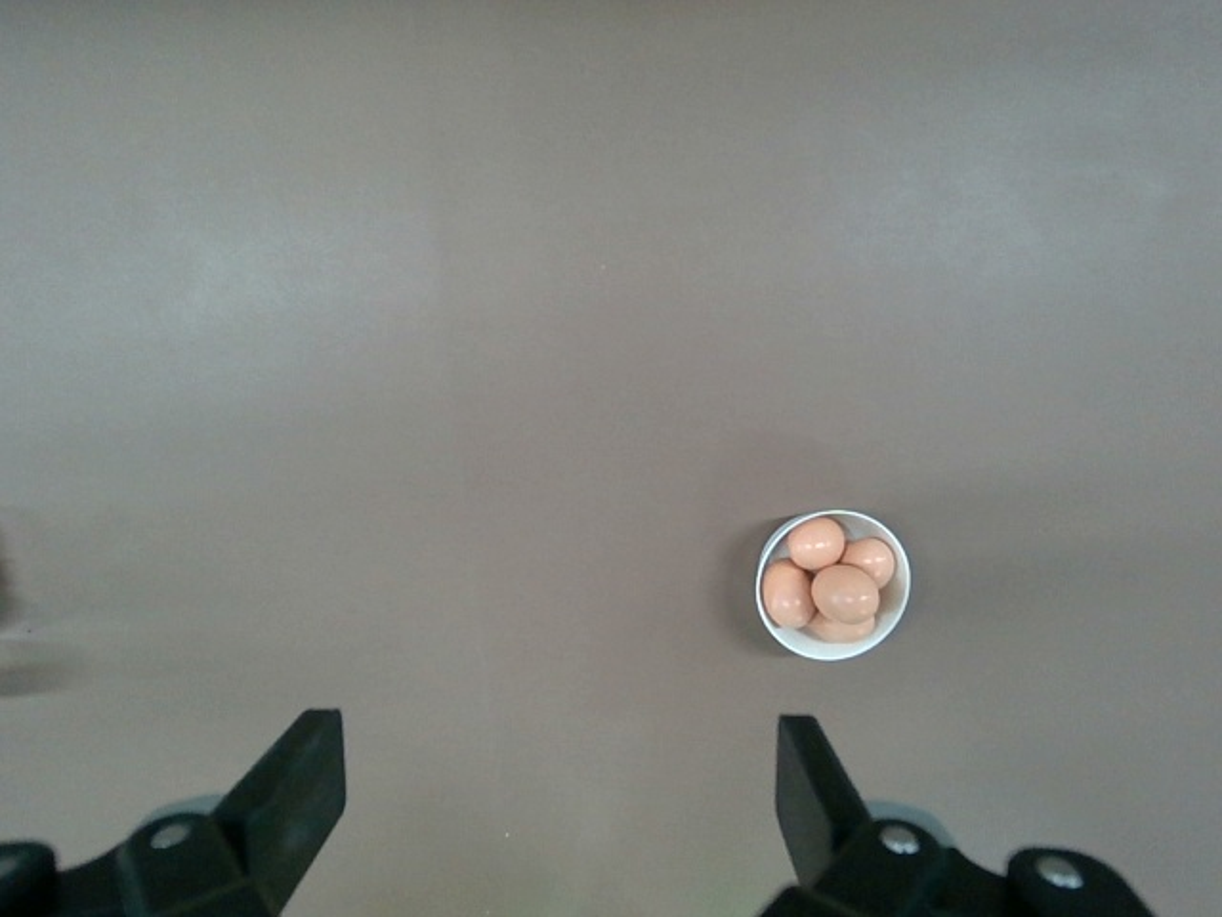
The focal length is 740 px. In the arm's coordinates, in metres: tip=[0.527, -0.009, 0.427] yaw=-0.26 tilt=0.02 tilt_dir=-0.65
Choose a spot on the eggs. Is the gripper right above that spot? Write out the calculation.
Eggs: pixel (835, 587)
Where the gripper would land: (589, 471)
Error right in the picture ~ 0.182 m
Error up in the picture ~ -0.081 m
Picture right, in the arm's axes = (cos(yaw), sin(yaw)) = (cos(-0.26), sin(-0.26)) = (0.966, -0.257)
Picture up, in the arm's axes = (-sin(yaw), cos(yaw)) = (0.257, 0.966)
Move = error right * picture right + error up * picture up = 0.182 * (0.966, -0.257) + (-0.081) * (0.257, 0.966) = (0.155, -0.125) m
Target = tip + move = (0.527, -0.009) + (0.155, -0.125) = (0.682, -0.134) m
Distance to move = sqrt(0.155**2 + (-0.125)**2) = 0.199 m
Lined up (within 0.02 m)? 0.199 >= 0.02, so no
